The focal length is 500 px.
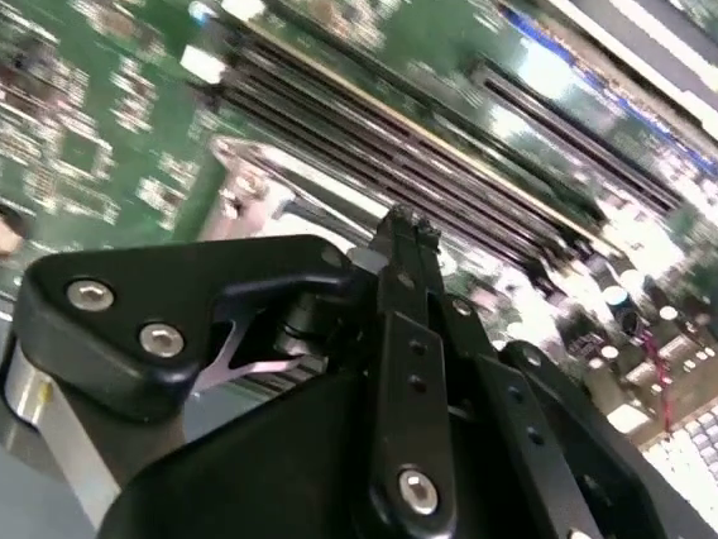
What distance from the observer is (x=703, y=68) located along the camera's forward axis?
0.09 m

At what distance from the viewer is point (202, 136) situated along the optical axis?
17.7 centimetres

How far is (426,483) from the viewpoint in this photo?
64mm

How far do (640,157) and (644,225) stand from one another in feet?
0.10

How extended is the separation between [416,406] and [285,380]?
6.91 inches

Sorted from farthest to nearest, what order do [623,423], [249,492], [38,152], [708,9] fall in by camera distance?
[623,423], [38,152], [708,9], [249,492]

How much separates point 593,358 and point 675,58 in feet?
0.51

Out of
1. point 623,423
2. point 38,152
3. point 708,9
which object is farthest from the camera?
point 623,423

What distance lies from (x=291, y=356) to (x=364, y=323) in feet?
0.06

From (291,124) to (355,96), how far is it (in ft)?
0.08

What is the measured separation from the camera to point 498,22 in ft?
0.50

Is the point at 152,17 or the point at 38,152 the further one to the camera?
the point at 38,152

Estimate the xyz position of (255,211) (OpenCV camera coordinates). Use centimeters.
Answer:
(-3.8, -2.1, 18.6)

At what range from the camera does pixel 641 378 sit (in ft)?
0.71

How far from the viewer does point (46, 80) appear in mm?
167

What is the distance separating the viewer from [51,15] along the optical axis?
0.16m

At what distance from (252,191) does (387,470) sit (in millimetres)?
137

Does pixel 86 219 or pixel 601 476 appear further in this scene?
pixel 86 219

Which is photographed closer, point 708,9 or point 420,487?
point 420,487

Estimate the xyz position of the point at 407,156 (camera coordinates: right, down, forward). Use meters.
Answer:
(0.017, -0.039, 0.176)

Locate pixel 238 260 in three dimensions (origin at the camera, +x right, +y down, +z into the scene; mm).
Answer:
(-23, -2, 97)

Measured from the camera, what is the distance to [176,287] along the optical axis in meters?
0.08

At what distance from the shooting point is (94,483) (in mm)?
66
